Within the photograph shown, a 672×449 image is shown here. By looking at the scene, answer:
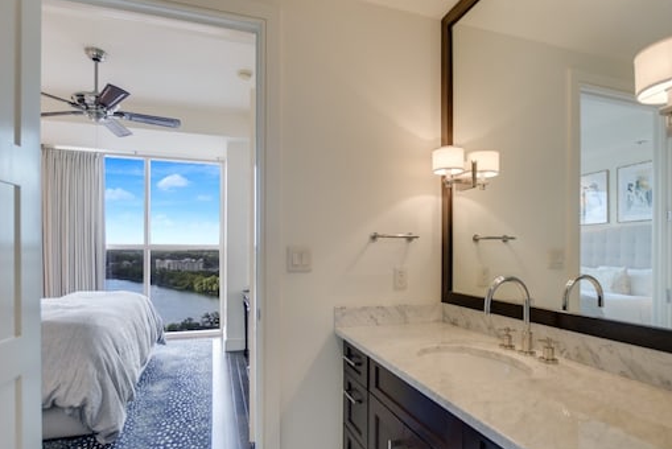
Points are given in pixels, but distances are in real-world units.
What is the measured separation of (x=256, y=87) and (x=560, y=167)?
4.49 feet

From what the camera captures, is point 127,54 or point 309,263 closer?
point 309,263

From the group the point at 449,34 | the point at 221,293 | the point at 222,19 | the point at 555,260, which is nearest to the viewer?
the point at 555,260

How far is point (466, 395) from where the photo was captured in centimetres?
95

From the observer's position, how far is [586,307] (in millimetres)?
1264

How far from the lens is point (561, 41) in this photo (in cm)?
141

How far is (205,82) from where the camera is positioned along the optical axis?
10.7 ft

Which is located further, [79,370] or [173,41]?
[173,41]

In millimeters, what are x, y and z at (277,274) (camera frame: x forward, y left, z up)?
(1691, 274, -236)

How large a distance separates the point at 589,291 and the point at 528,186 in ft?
1.65

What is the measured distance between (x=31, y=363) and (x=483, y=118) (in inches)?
85.5

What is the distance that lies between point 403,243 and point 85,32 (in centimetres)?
254

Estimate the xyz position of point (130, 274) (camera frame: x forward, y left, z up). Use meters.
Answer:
(4.89, 2.81, -0.68)

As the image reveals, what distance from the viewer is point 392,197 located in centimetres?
191

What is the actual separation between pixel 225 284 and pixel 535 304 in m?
3.85

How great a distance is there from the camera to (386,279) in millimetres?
1874

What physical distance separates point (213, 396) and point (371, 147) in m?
2.42

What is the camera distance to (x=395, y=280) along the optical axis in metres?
1.89

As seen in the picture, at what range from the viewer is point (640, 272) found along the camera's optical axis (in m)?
1.10

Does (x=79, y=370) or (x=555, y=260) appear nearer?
(x=555, y=260)

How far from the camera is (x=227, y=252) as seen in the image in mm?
4470

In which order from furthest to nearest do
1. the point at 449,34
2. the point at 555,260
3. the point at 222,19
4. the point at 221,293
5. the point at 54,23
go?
the point at 221,293
the point at 54,23
the point at 449,34
the point at 222,19
the point at 555,260

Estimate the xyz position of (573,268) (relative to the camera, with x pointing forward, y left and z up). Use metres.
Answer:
(1.32, -0.87, -0.17)
